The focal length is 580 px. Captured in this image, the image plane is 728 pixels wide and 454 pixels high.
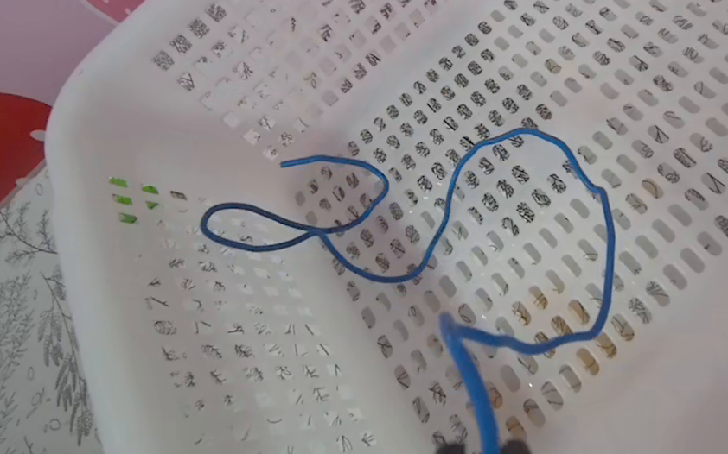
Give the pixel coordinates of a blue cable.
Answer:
[610,247]

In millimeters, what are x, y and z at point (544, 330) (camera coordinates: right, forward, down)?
(76, 239, 40)

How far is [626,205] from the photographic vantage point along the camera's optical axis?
23.5 centimetres

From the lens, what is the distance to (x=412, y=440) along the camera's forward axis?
10.06 inches

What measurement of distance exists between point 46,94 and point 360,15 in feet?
1.01

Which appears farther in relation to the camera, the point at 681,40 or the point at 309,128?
the point at 309,128

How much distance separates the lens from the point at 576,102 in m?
0.26

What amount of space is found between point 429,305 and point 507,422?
2.29 inches

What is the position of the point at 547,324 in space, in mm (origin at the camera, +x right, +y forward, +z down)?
(78, 239, 38)

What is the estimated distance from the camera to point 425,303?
271 mm

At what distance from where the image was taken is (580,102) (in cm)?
26.0

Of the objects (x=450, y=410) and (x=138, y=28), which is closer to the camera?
(x=450, y=410)

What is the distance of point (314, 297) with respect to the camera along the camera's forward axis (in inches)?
11.66

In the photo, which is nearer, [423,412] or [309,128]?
[423,412]

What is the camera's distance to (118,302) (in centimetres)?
22.3

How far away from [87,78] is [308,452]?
0.569 ft

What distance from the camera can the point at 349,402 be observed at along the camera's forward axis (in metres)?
0.26

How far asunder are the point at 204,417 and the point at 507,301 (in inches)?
4.77
